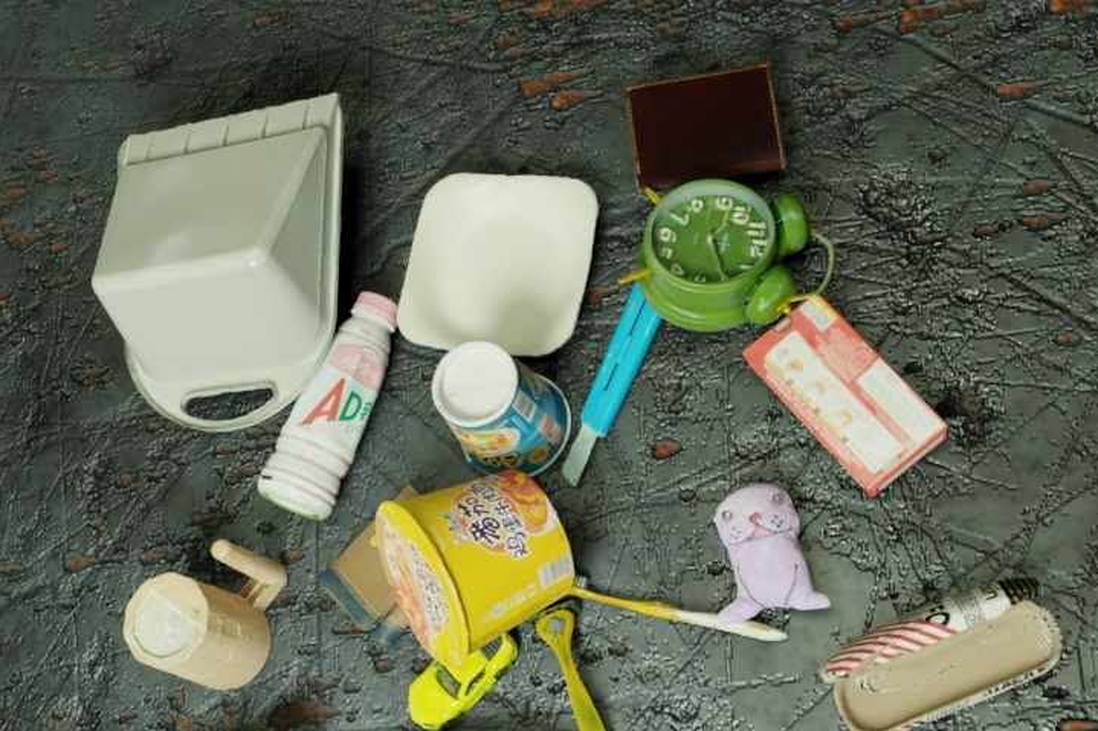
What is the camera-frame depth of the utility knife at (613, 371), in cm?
114.5
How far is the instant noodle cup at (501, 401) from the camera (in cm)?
112.3
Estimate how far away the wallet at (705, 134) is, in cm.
114.2
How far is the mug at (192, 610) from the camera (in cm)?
116.6
